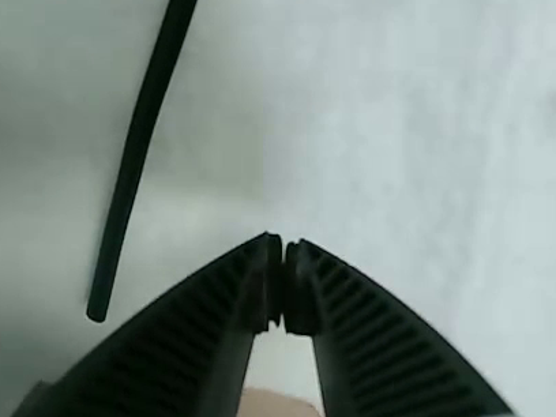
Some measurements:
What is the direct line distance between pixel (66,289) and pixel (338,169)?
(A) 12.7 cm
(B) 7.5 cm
(B) 7.5 cm

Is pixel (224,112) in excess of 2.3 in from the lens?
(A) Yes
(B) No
(A) Yes

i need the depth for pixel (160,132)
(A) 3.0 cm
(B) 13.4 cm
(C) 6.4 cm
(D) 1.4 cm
(B) 13.4 cm

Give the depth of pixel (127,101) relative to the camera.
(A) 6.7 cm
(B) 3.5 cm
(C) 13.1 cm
(C) 13.1 cm

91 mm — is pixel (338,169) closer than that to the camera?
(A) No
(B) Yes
(A) No

